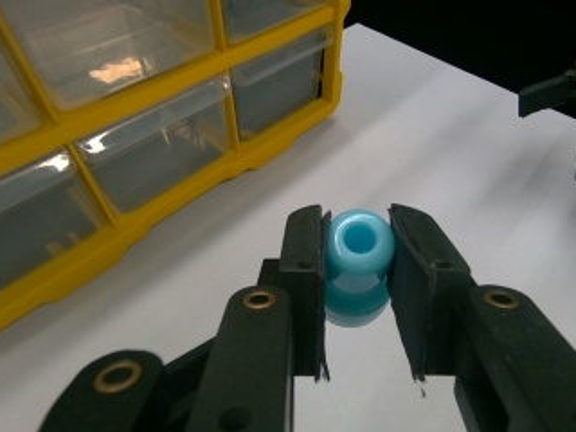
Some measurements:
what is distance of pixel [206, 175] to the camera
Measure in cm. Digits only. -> 33.8
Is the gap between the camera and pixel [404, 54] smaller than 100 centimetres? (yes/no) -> yes
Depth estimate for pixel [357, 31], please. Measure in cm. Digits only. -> 56.2
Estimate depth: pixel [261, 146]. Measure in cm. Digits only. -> 36.4
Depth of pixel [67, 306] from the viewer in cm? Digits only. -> 28.8
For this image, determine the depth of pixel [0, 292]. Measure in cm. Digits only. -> 26.6
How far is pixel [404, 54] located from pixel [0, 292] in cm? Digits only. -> 50.8
